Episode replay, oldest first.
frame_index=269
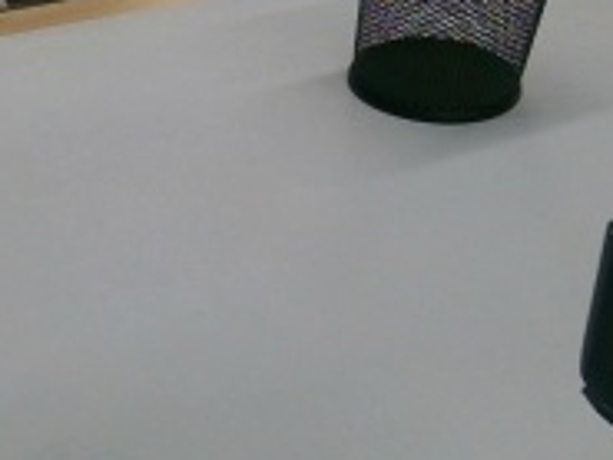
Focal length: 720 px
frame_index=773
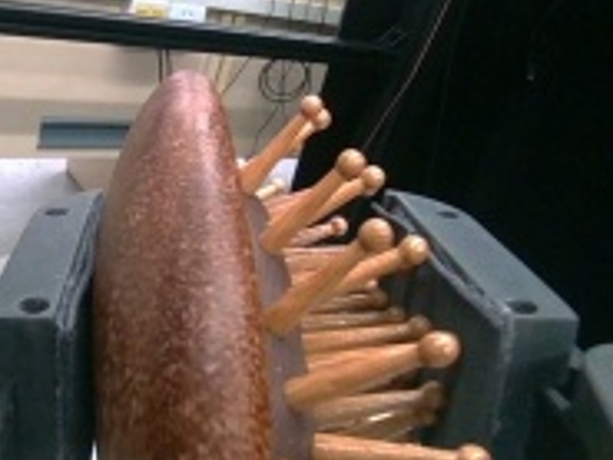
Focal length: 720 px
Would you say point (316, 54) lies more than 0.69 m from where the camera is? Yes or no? yes
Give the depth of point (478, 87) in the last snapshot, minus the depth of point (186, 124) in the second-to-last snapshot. 1.112 m
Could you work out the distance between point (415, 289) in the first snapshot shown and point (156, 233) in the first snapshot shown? ~0.096 m
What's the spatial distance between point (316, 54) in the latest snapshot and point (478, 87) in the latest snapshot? ~0.358 m
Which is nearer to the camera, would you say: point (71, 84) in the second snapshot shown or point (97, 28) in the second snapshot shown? point (97, 28) in the second snapshot shown
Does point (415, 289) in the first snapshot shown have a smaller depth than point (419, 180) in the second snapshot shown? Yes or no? yes
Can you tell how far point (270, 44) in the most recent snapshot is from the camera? ~1.198 m
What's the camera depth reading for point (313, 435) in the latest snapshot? ~0.090 m
